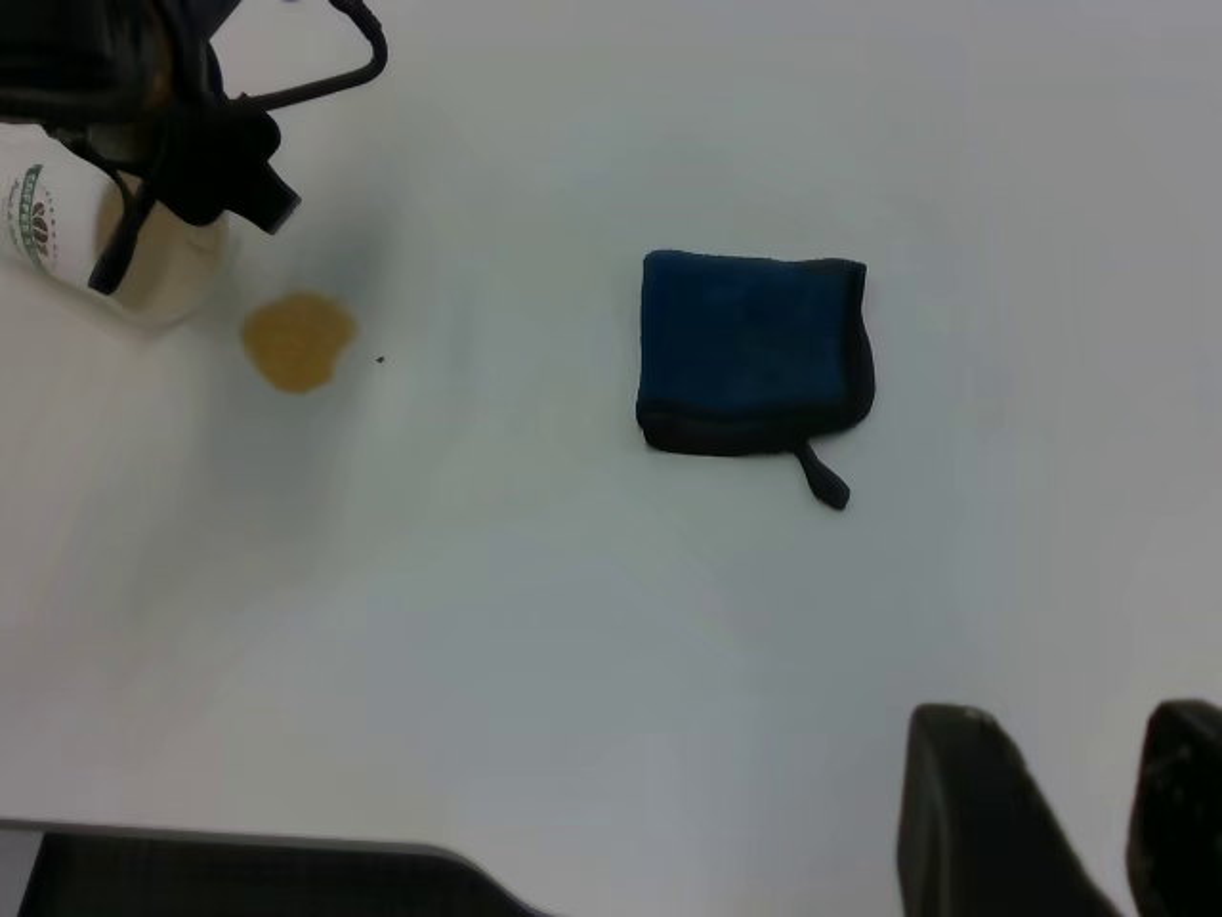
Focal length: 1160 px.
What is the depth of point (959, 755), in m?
0.11
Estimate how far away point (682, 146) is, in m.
0.67
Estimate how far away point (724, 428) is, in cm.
55.1
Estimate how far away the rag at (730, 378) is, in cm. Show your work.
True size ≈ 11.5 cm
Edge pixels: (639, 374), (874, 385)
Size in pixels = √((874 - 639)² + (385 - 374)²) = 235 px
Distance = focal length · true size / size in pixels = 1160 · 11.5 / 235 = 56.8 cm
